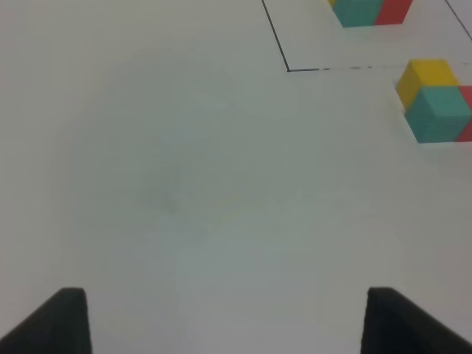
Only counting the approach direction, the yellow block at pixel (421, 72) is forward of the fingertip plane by 15.4 inches.
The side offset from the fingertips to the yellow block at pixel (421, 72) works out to 7.9 inches to the right.
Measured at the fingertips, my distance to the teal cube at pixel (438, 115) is 15.7 inches.
